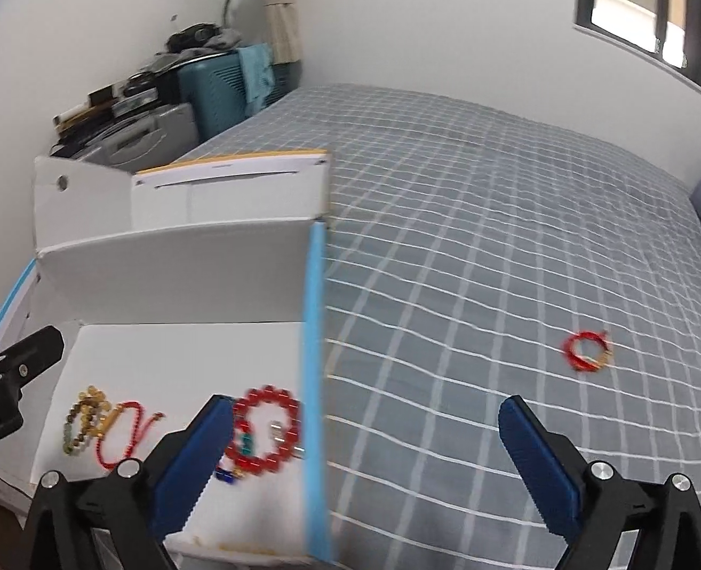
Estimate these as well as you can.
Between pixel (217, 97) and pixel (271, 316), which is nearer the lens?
pixel (271, 316)

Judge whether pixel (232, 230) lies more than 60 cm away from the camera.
No.

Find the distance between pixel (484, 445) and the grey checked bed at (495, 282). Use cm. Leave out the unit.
21.3

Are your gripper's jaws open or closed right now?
They're open.

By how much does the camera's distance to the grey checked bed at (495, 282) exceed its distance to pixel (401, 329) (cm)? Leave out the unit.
5.8

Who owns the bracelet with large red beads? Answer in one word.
Unknown

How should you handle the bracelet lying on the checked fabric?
Pinch it gently and lift it straight up so that you don't drag the fabric along with it.

